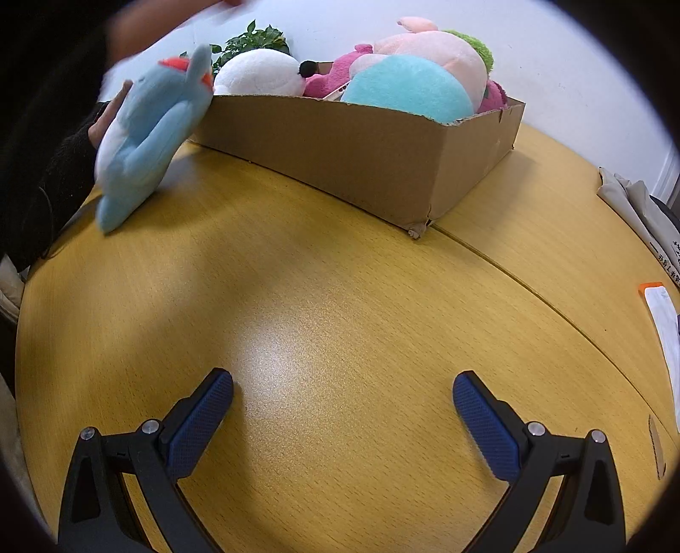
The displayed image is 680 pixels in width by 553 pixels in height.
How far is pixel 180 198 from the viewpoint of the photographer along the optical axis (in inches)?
8.24

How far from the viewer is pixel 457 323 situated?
133 millimetres

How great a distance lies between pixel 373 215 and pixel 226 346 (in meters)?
0.135

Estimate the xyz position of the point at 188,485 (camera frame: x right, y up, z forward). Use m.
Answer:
(-0.073, -0.091, 0.079)

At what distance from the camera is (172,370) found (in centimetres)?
11.4

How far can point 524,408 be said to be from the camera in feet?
0.335

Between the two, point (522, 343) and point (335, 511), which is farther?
point (522, 343)

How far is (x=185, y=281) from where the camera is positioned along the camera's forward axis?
14.9 centimetres

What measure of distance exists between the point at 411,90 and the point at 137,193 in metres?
0.263

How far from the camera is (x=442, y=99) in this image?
0.483ft

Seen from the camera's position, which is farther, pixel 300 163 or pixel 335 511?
pixel 300 163

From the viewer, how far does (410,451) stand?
9.5 cm

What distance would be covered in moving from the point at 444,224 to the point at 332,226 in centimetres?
8.5

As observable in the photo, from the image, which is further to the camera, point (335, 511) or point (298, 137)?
point (298, 137)

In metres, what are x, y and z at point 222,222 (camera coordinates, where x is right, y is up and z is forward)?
(-0.096, 0.055, 0.185)

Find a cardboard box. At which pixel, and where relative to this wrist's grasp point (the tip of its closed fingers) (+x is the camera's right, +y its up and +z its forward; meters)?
(361, 149), offset (0.010, 0.126, 0.016)

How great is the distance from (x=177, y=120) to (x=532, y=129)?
2.722ft

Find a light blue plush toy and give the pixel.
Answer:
[145, 136]

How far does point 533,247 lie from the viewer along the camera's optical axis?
175mm
